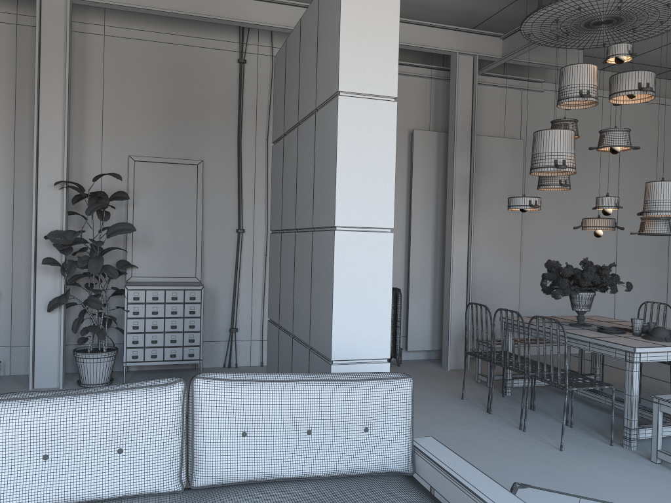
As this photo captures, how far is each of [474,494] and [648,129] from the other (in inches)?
327

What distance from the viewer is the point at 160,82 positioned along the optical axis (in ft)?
21.8

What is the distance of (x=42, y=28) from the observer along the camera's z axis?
5703 mm

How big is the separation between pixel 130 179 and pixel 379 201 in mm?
3918

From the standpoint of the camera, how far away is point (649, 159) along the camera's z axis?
880 cm

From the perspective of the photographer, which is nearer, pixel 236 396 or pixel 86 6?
pixel 236 396

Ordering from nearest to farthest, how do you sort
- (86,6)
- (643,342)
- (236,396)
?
(236,396)
(643,342)
(86,6)

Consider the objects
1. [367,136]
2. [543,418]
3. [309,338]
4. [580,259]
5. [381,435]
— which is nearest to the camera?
[381,435]

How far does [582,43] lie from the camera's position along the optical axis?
606 centimetres

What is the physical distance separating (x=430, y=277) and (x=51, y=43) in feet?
16.5

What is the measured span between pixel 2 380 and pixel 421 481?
15.1 ft

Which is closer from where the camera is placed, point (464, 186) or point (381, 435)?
point (381, 435)

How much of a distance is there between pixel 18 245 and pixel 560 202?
7.00 metres

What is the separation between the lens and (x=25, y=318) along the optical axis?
6293mm

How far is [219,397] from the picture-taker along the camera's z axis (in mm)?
2399

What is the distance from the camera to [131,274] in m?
6.46

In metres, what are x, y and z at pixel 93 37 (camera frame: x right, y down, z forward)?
(-2.68, -2.37, 6.44)

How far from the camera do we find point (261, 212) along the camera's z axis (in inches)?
277

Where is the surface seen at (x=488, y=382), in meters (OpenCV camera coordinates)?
(1.65, 1.41, 6.28)

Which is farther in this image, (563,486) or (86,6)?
(86,6)

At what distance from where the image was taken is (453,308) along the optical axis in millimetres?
7153

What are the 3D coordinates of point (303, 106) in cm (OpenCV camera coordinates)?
(-24, -108, 433)

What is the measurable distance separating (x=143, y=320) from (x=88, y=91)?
2630mm
